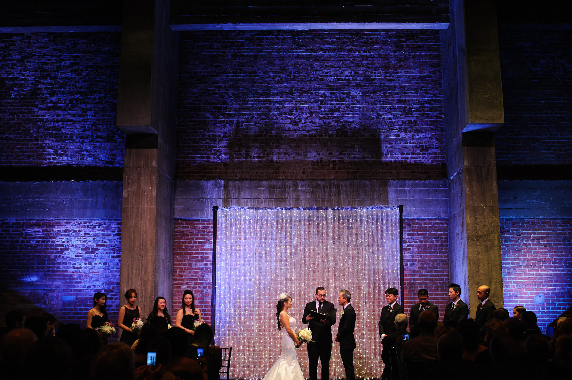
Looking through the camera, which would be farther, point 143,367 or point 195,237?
point 195,237

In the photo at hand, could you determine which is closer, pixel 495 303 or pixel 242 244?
pixel 495 303

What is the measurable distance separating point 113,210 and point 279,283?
3344mm

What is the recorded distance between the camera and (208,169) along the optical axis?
35.6 ft

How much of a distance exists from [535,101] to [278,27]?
5143 mm

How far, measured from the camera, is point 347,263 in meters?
10.4

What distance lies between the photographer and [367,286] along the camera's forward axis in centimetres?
1034

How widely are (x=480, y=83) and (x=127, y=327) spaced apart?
6725 millimetres

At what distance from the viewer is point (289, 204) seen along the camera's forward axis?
10.5m

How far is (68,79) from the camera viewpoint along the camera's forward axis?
1096cm

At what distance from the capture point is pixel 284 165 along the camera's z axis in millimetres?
10860

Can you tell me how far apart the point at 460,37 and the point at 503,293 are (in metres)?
4.60

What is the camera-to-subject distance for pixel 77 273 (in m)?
10.5

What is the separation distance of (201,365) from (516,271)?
7081 millimetres

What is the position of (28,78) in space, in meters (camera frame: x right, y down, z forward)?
(-5.01, -2.17, 11.04)

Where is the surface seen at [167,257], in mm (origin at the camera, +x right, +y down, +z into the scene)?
(-2127, 1218, 10164)

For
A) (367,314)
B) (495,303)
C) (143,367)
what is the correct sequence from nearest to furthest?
(143,367)
(495,303)
(367,314)

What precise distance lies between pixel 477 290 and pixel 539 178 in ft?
10.8

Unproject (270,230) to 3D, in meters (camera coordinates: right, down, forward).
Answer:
(-0.30, 0.76, 10.57)

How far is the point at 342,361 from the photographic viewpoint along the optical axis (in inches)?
392

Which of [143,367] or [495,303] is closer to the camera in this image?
[143,367]

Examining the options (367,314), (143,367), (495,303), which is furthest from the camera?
(367,314)

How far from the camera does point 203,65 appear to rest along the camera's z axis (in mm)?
11080
